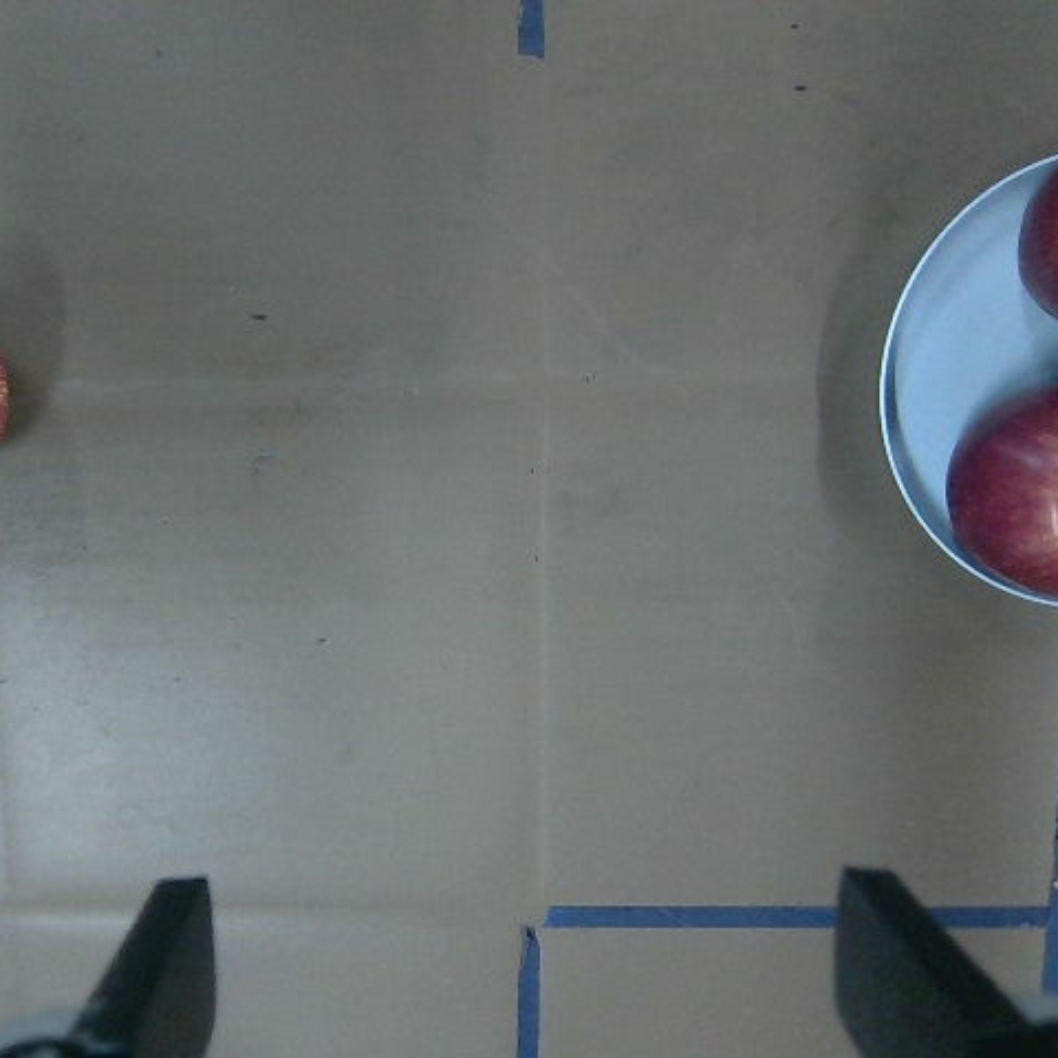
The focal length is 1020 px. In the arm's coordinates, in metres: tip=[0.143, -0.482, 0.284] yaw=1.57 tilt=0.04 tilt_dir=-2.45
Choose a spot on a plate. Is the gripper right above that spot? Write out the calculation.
Plate: pixel (970, 342)
Going straight down, the gripper lands at: (494, 617)
Offset right in the picture ≈ 0.197 m
Offset up in the picture ≈ 0.113 m
Picture right, in the arm's axes = (cos(yaw), sin(yaw)) = (cos(1.57), sin(1.57)) = (0.001, 1.000)
Picture up, in the arm's axes = (-sin(yaw), cos(yaw)) = (-1.000, 0.001)
Move = offset right × picture right + offset up × picture up = 0.197 × (0.001, 1.000) + 0.113 × (-1.000, 0.001) = (-0.113, 0.197) m
Target = tip + move = (0.143, -0.482) + (-0.113, 0.197) = (0.030, -0.285) m
Distance to move = √((-0.113)² + 0.197²) = 0.227 m
Lined up (within 0.02 m)? 0.227 ≥ 0.02, so no
